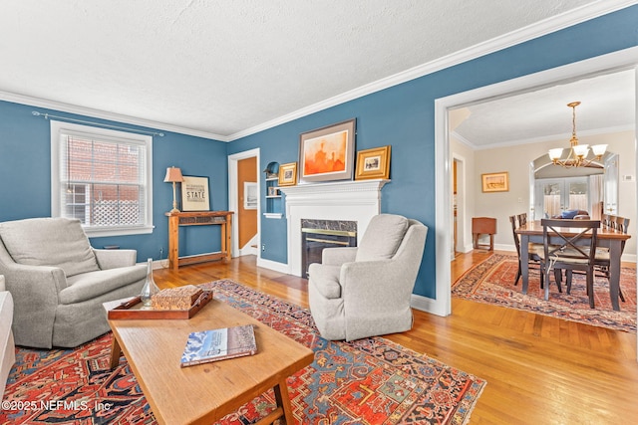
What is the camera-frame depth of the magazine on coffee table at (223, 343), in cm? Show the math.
Opposite edges: (180, 358), (257, 345)
Physical size across the view ≈ 33.6 cm
Apparent size = √((257 − 180)² + (358 − 345)²) = 78 px
Focal length ≈ 280 px
Distance = focal length × physical size / apparent size = 280 × 33.6 / 78 = 120.6 cm
